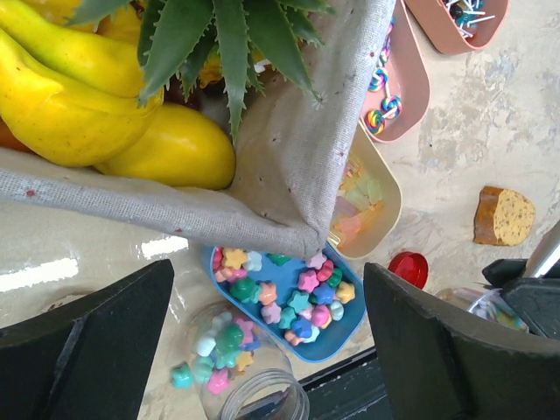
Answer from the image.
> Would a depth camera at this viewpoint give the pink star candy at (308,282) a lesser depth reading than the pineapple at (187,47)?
no
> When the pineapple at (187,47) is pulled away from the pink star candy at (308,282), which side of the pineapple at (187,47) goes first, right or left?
left
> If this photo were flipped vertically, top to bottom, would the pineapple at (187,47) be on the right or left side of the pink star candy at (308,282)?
left
